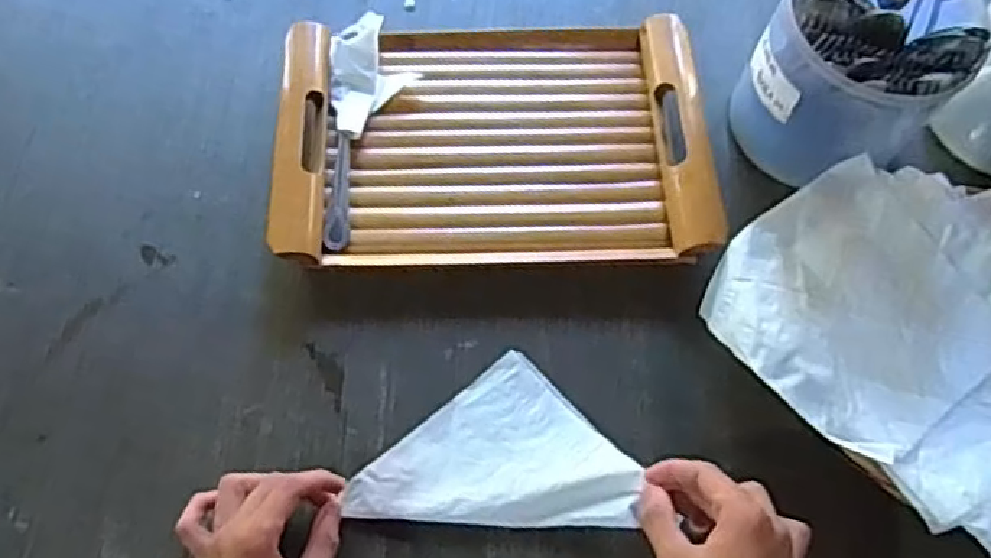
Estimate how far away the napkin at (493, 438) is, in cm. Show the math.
Edges: (348, 480), (640, 495)
Physical span ≈ 19.9 cm
Span in pixels = √((640 − 348)² + (495 − 480)²) = 292 px
Focal length ≈ 840 px
Distance = focal length × physical span ÷ span in pixels = 840 × 19.9 ÷ 292 = 57.2 cm
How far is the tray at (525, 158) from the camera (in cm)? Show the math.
Edges: (272, 146), (709, 137)
Physical span ≈ 36.1 cm
Span in pixels = √((709 − 272)² + (146 − 137)²) = 437 px
Distance = focal length × physical span ÷ span in pixels = 840 × 36.1 ÷ 437 = 69.4 cm
